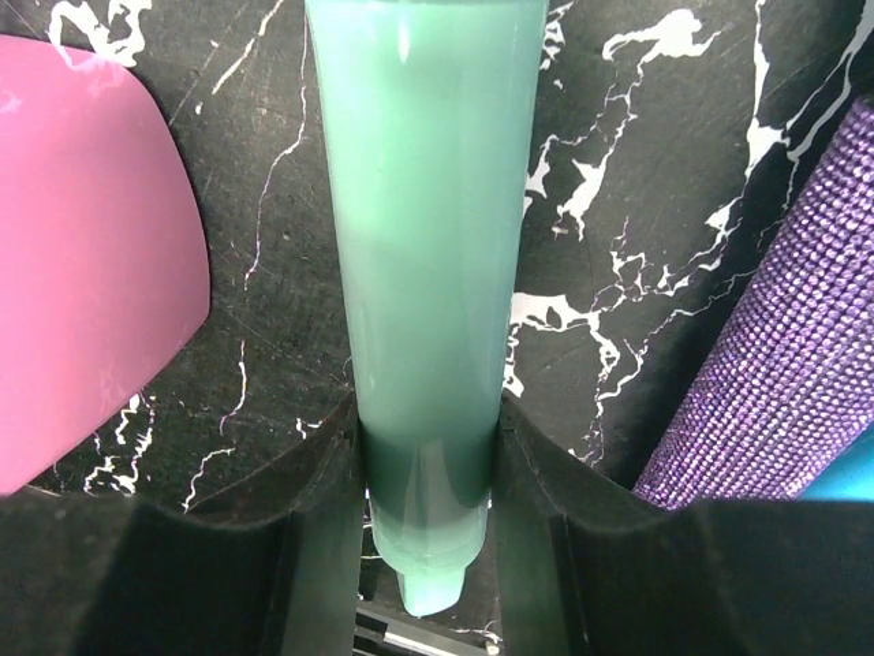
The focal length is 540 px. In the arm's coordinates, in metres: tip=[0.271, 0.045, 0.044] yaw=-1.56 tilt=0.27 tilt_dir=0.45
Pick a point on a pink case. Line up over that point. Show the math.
Pink case: pixel (104, 274)
Where the gripper would land: (432, 404)
Gap right in the image ≈ -0.075 m
Gap up in the image ≈ 0.042 m
Image right, in the arm's axes = (cos(yaw), sin(yaw)) = (cos(-1.56), sin(-1.56)) = (0.011, -1.000)
Image up, in the arm's axes = (-sin(yaw), cos(yaw)) = (1.000, 0.011)
Move = gap right × image right + gap up × image up = -0.075 × (0.011, -1.000) + 0.042 × (1.000, 0.011) = (0.041, 0.075) m
Target = tip + move = (0.271, 0.045) + (0.041, 0.075) = (0.312, 0.120) m
Distance to move = √(0.041² + 0.075²) = 0.085 m
Lined up before the move (within 0.02 m)? 0.085 ≥ 0.02, so no
